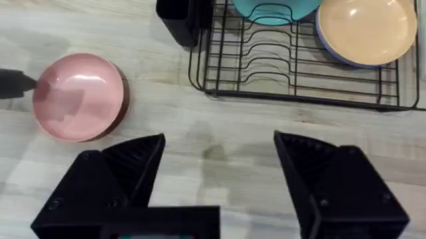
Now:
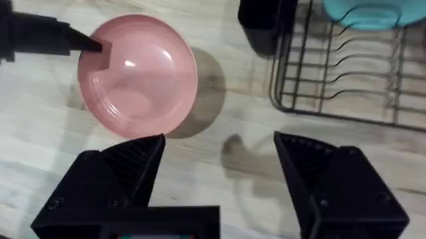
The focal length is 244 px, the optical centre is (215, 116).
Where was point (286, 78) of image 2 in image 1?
[209, 67]
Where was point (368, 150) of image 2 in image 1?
[278, 123]
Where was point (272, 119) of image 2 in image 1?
[199, 104]
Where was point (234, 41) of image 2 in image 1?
[162, 37]
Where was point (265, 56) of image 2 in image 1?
[188, 49]
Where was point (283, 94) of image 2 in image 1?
[207, 81]
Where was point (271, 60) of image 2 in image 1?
[194, 52]
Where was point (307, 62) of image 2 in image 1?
[225, 53]
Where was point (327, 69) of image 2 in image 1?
[242, 58]
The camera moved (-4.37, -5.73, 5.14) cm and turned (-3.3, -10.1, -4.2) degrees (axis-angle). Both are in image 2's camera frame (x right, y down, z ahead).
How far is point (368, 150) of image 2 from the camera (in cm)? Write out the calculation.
In image 1: (278, 123)
Lens distortion: small
With the camera's turn undone = (278, 123) rotated by (3.3, 10.1, 4.2) degrees = (326, 115)
Shift in x = 326 - 368 = -42 px
Pixels from centre = 326 - 215 = 111 px
Depth = (focal length · move right - pixels from centre · move ahead) / shift = (244 · (-4.37) - 111 · 5.14) / (-42) = (-1066.28 - 570.54) / (-42) = -1636.82 / (-42) = 39.0 cm
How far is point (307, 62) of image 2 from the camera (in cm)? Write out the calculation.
In image 1: (225, 53)
Lens distortion: small
With the camera's turn undone = (225, 53) rotated by (3.3, 10.1, 4.2) degrees = (275, 39)
Shift in x = 275 - 307 = -32 px
Pixels from centre = 275 - 215 = 60 px
Depth = (focal length · move right - pixels from centre · move ahead) / shift = (244 · (-4.37) - 60 · 5.14) / (-32) = (-1066.28 - 308.4) / (-32) = -1374.68 / (-32) = 43.0 cm
